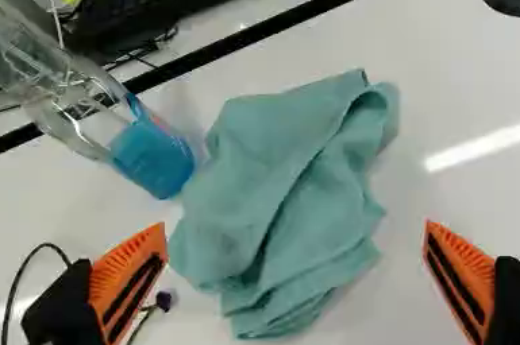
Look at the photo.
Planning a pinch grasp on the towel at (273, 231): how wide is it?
I'd estimate 17.2 centimeters.
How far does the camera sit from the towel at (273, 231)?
24.7 centimeters.
